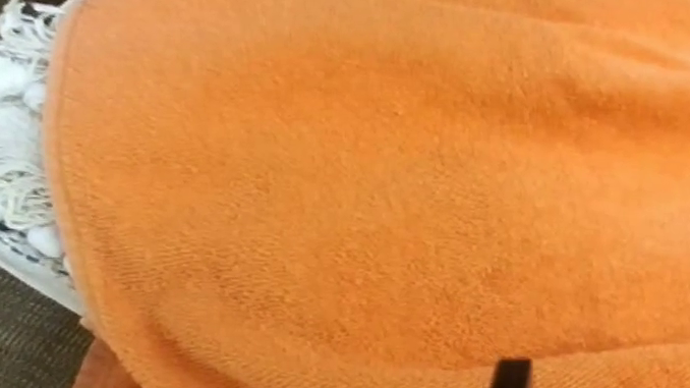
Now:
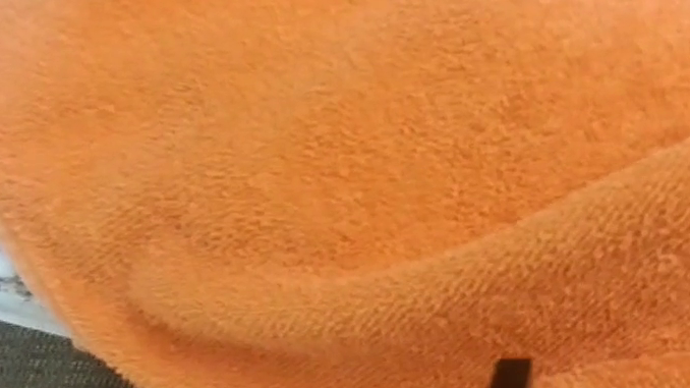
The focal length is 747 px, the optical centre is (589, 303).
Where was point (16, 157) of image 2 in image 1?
[105, 179]
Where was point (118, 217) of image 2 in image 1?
[174, 255]
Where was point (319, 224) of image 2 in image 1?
[327, 313]
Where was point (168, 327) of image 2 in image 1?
[179, 345]
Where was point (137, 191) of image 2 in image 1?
[196, 242]
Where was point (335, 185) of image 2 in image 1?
[348, 289]
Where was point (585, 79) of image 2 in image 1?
[548, 273]
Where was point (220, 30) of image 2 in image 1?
[297, 139]
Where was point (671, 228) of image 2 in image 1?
out of view
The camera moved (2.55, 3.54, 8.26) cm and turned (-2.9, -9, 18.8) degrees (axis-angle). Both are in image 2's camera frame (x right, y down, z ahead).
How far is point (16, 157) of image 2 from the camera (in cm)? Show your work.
Same point in image 1: (105, 179)
Lens distortion: small
Without the rotation = (105, 179) rotated by (2.9, 9, -18.8) degrees = (236, 285)
Disparity in x = 236 - 16 = 220 px
Pixels from centre = 236 - 589 = -353 px
Depth = (focal length × move right - pixels from centre × move ahead) / disparity = (747 × 2.55 - (-353) × 8.26) / 220 = (1904.85 - (-2915.78)) / 220 = 4820.63 / 220 = 21.9 cm
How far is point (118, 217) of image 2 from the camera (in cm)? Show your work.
Same point in image 1: (174, 255)
Lens distortion: small
Without the rotation = (174, 255) rotated by (2.9, 9, -18.8) degrees = (315, 331)
Disparity in x = 315 - 118 = 197 px
Pixels from centre = 315 - 589 = -274 px
Depth = (focal length × move right - pixels from centre × move ahead) / disparity = (747 × 2.55 - (-274) × 8.26) / 197 = (1904.85 - (-2263.24)) / 197 = 4168.09 / 197 = 21.2 cm
